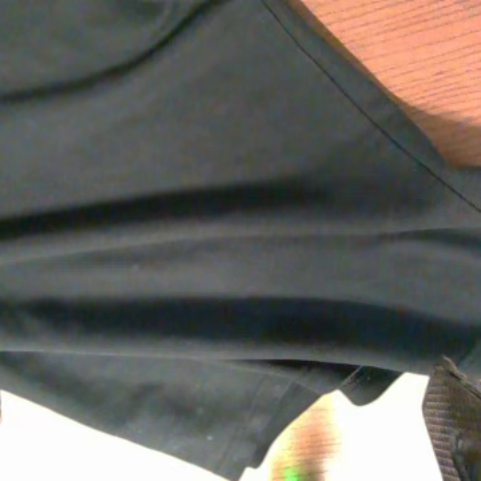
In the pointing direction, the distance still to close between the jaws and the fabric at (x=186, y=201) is 18 centimetres.
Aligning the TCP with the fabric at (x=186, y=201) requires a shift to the left.
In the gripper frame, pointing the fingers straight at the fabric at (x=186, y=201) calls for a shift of 2 centimetres to the left and 2 centimetres down.
